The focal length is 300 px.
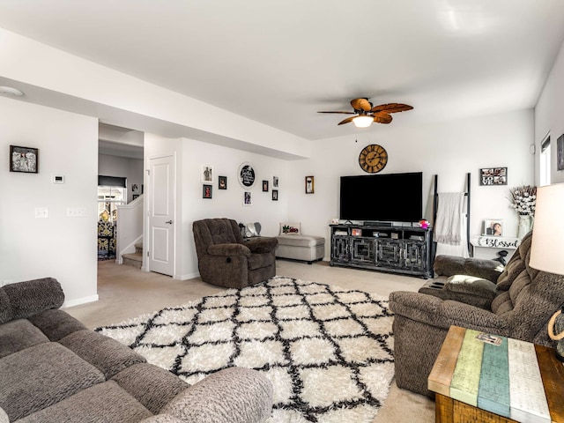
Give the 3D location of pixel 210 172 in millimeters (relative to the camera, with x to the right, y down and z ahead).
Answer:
(-1218, -665, 5148)

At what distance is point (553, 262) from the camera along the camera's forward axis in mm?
1104

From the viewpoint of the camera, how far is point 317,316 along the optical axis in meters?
3.14

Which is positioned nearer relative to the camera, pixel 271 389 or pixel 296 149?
pixel 271 389

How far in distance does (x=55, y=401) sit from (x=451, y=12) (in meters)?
3.17

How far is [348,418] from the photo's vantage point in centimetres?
166

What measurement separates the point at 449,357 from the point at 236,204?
4.77 meters

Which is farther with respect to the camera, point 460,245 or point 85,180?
point 460,245

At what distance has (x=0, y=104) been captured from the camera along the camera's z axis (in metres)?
2.98

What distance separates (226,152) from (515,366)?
499cm

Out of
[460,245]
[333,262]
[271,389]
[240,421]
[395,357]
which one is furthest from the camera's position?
[333,262]

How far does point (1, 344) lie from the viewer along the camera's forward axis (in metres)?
1.46

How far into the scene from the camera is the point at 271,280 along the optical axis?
4.60m

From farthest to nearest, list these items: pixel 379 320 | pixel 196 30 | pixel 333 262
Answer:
1. pixel 333 262
2. pixel 379 320
3. pixel 196 30

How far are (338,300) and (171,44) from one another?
126 inches

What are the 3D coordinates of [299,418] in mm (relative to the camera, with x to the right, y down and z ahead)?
(93, 1124, 1651)

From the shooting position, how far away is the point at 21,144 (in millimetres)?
3119

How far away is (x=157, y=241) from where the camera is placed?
514 cm

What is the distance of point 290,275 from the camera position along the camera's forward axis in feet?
16.4

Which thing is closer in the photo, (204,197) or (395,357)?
(395,357)

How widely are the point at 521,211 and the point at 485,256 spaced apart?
2.69 feet

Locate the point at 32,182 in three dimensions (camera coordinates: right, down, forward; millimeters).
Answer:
(-2632, -302, 3199)

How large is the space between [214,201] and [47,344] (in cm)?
394
